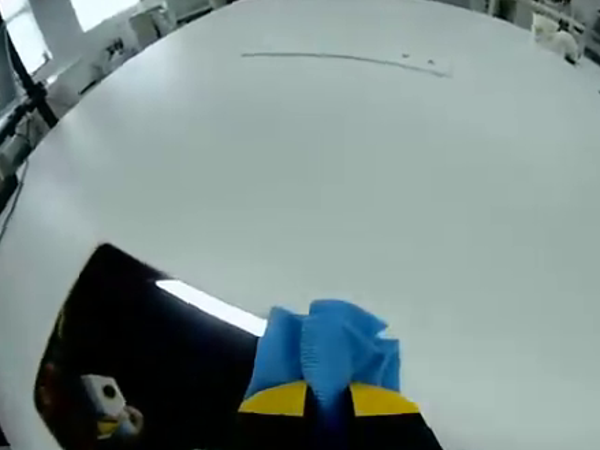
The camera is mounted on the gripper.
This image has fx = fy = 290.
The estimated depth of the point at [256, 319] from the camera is 14.5 cm.
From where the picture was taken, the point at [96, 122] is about 36.7 cm away.
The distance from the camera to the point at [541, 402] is 9.1 cm.
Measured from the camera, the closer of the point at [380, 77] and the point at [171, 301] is the point at [171, 301].
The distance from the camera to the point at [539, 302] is 12.4 cm.
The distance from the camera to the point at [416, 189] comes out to 18.5 cm.
